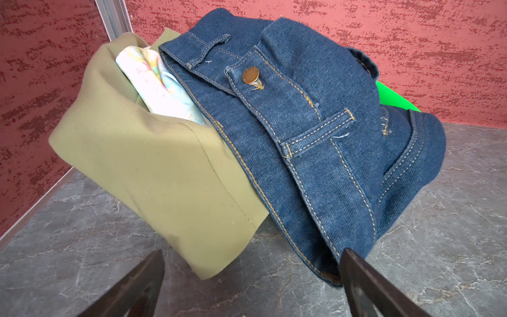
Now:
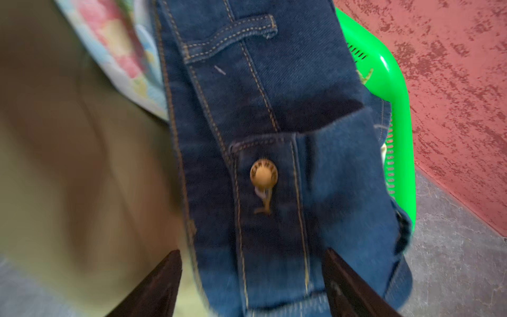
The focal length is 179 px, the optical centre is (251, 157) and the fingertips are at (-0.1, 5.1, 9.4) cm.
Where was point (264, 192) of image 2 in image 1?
[255, 81]
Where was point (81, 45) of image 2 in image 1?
[135, 90]
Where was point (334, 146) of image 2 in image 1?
[277, 34]
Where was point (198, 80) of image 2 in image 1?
[199, 71]
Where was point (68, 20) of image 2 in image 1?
[129, 78]
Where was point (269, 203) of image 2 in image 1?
[260, 84]
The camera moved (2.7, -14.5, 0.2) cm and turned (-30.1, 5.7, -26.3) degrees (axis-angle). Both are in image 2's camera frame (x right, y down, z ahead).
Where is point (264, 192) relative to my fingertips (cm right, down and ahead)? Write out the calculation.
In image 1: (255, 81)
Lens distortion: small
Without the rotation = (255, 81) rotated by (30.1, -5.7, 26.3) degrees = (313, -62)
Shift in y = -62 − 192 = -254 px
Pixels from centre = -62 − 157 = -219 px
Depth = (focal length × move down − pixels from centre × move ahead) / shift = (179 × (-14.5) − (-219) × 0.2) / (-254) = (-2595.5 − (-43.8)) / (-254) = -2551.7 / (-254) = 10.0 cm
Right of the camera = (x − centre x) × depth / focal length = (264 − 251) × 10.0 / 179 = 0.7 cm
Down from the camera = (y − centre y) × depth / focal length = (192 − 157) × 10.0 / 179 = 2.0 cm
Offset = (right, down, depth) − fingertips = (0.7, 2.0, 10.0) − (-0.1, 5.1, 9.4) = (0.8, -3.1, 0.6) cm
Between the fingers? no
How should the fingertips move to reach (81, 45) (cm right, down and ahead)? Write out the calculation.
In image 1: (135, 90)
Lens distortion: small
Without the rotation = (135, 90) rotated by (30.1, -5.7, 26.3) degrees = (126, -181)
Shift in y = -181 − 45 = -226 px
Pixels from centre = -181 − 157 = -338 px
Depth = (focal length × move down − pixels from centre × move ahead) / shift = (179 × (-14.5) − (-338) × 0.2) / (-226) = (-2595.5 − (-67.6)) / (-226) = -2527.9 / (-226) = 11.2 cm
Right of the camera ≈ -10.7 cm
Down from the camera ≈ -6.6 cm
Offset = (right, down, depth) − fingertips = (-10.7, -6.6, 11.2) − (-0.1, 5.1, 9.4) = (-10.6, -11.7, 1.8) cm
Between the fingers? no
